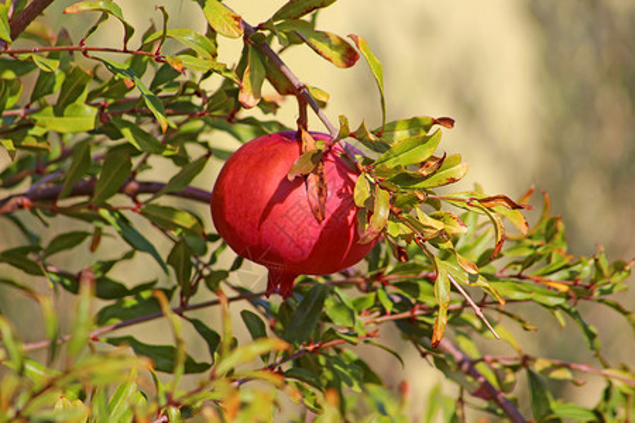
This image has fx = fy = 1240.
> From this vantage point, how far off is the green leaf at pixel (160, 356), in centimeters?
72.4 centimeters.
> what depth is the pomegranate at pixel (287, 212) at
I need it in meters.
0.585 meters.
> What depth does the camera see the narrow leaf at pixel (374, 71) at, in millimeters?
599 millimeters.
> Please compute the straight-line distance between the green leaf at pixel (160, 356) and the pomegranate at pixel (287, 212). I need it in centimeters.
18.1 centimeters.
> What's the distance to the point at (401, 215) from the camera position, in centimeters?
58.3 centimeters.
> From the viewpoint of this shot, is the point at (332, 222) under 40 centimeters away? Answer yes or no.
No.
